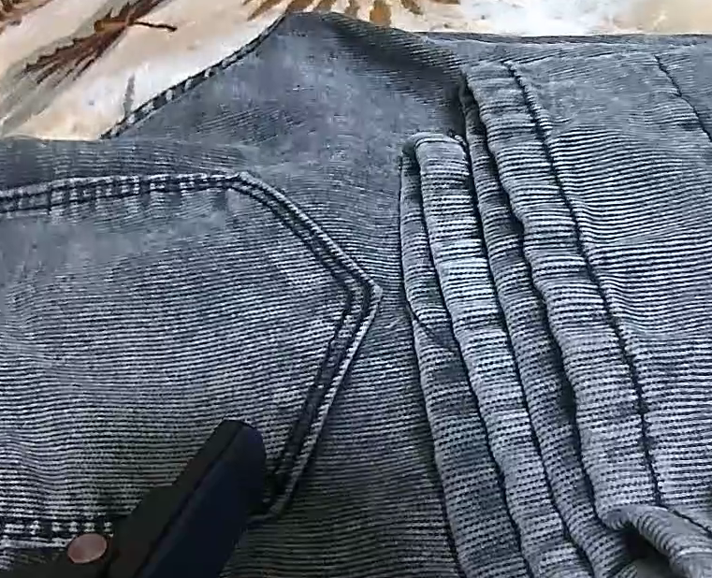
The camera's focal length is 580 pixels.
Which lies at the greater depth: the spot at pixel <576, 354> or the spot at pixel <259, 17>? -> the spot at pixel <259, 17>
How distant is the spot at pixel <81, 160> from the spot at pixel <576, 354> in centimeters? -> roughly 15.7 centimetres
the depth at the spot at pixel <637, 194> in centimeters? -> roughly 13.0 centimetres
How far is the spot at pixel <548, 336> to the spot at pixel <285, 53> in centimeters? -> roughly 14.6 centimetres
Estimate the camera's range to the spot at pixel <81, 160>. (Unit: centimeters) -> roughly 16.8 centimetres
